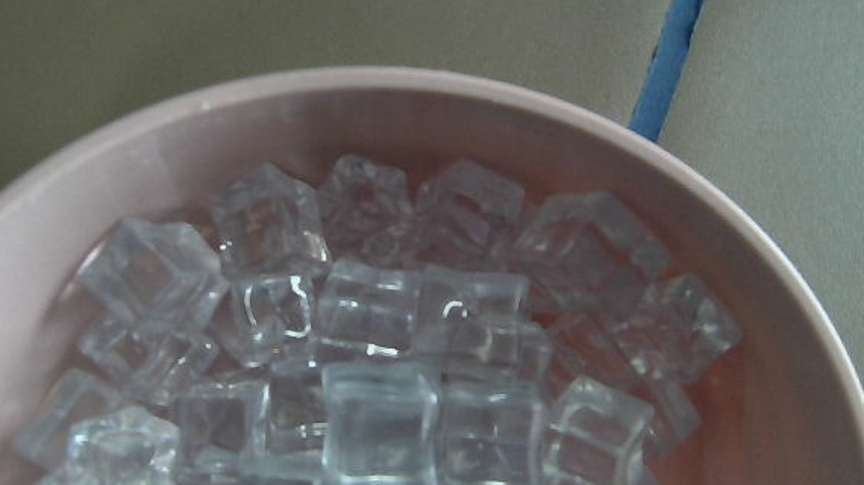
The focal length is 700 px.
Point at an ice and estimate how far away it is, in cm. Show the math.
Location: (382, 408)
Opposite edges: (328, 433), (434, 433)
Size in the image = 434 - 328 = 106 px
Real size ~ 2.4 cm
Distance = focal length * real size / size in the image = 700 * 2.4 / 106 = 15.8 cm
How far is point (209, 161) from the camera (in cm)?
14.9
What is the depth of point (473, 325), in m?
0.17
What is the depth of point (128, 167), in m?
0.13
